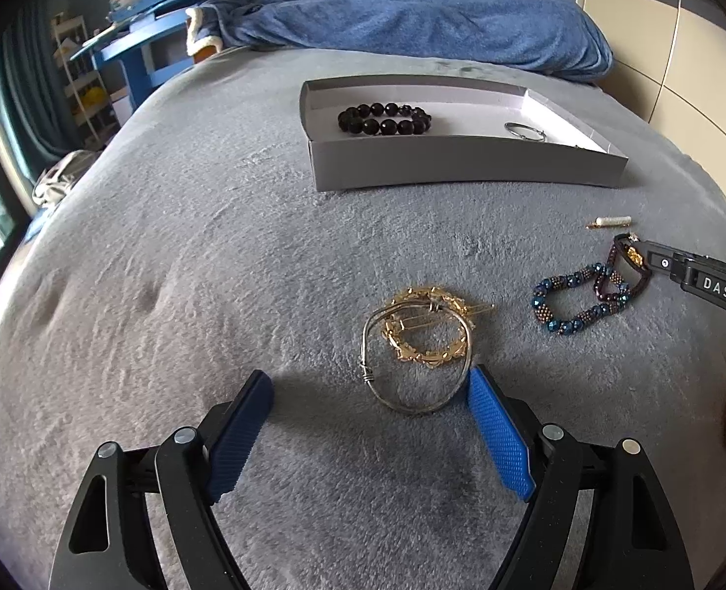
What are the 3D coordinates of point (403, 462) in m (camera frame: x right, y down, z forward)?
(0.014, 0.059, 0.095)

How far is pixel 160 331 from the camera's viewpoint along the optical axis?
0.417 ft

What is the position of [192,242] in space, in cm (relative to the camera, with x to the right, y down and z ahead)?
(-10.6, -3.3, 16.4)

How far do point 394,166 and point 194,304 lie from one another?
0.455 ft

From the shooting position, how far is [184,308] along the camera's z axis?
0.135 meters

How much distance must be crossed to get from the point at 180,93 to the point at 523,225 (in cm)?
56.8

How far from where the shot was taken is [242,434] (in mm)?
82

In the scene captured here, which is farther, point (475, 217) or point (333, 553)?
point (475, 217)

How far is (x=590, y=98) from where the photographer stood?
1.679 feet

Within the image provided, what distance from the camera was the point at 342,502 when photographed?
8.6cm

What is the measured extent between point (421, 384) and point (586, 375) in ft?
0.262

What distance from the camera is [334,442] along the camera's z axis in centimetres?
10.0

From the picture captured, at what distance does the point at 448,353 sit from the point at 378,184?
117mm

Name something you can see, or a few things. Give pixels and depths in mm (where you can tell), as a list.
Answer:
- gold wreath clip (429,328): 127 mm
- blue blanket (420,23)
- grey plush blanket (174,289): 143 mm
- thin silver bangle (525,132)
- grey tray (469,166): 180 mm
- black bead bracelet (383,119)

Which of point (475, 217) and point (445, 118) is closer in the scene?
point (475, 217)

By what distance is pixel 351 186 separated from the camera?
182 millimetres

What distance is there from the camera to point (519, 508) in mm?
79
